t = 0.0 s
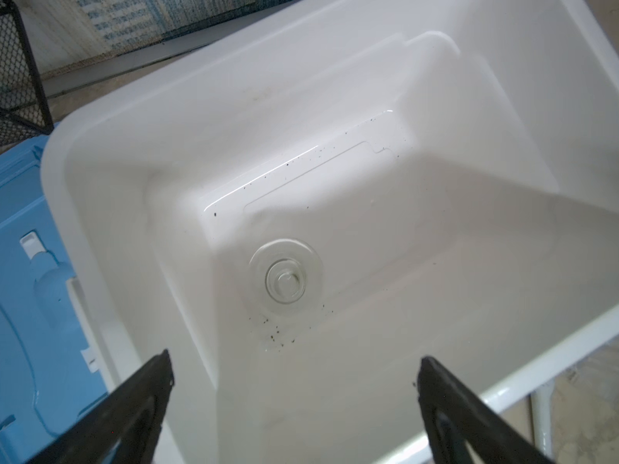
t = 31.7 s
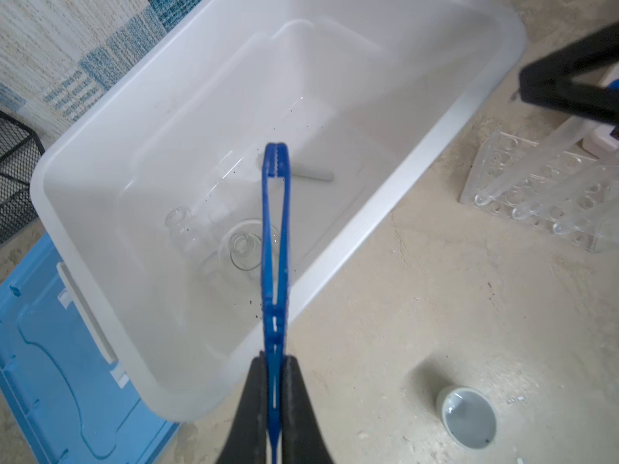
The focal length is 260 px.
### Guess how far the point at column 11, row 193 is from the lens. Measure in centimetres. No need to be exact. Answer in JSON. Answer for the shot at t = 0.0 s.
{"estimate_cm": 28}

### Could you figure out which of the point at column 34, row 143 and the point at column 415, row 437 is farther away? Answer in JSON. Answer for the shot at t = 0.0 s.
{"estimate": "point at column 34, row 143"}

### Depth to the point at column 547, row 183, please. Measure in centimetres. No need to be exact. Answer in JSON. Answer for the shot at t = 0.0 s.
{"estimate_cm": 21}

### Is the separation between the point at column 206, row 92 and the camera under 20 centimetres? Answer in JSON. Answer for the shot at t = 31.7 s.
{"estimate": false}

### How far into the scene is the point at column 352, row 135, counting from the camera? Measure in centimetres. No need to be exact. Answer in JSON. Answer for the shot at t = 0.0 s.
{"estimate_cm": 32}

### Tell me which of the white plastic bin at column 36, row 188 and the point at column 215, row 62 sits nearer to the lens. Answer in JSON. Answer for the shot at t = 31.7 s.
{"estimate": "white plastic bin at column 36, row 188"}

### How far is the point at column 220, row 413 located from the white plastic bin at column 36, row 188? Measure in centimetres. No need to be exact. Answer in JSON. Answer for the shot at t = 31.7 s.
{"estimate_cm": 28}

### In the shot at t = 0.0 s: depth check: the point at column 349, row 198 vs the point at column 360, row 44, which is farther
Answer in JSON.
{"estimate": "point at column 349, row 198"}

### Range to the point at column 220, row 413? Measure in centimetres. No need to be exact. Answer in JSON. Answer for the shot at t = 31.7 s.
{"estimate_cm": 29}

